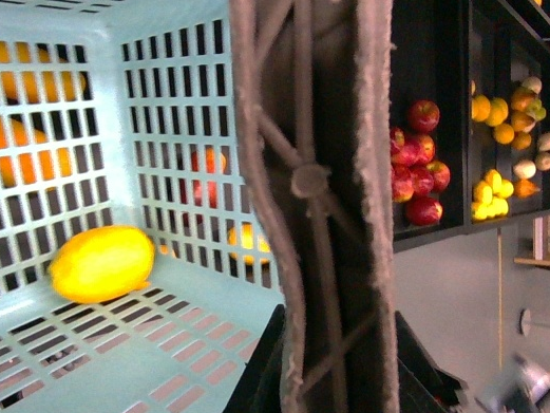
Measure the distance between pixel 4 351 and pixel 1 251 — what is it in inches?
2.71

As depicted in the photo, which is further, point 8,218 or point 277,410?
point 8,218

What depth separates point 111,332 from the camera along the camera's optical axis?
29.3 cm

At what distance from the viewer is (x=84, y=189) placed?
1.083ft

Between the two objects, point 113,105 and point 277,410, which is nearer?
point 277,410

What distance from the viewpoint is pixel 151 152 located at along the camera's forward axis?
0.343m

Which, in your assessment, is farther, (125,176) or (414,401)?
(125,176)

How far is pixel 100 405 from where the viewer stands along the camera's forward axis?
235 millimetres

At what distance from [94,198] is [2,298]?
0.314ft

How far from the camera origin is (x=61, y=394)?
0.790 ft

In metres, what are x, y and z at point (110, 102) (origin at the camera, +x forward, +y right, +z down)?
(0.333, -0.130, -0.081)

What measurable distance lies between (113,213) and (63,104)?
0.092m

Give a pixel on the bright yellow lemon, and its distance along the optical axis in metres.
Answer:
[102,265], 0.308 metres

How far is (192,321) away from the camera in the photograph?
301 mm

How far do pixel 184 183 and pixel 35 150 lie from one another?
106 mm

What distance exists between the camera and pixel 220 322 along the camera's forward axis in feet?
0.979

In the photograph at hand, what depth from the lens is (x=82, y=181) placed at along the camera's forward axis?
33.1cm

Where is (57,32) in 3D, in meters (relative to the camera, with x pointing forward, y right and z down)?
(0.298, -0.153, -0.122)
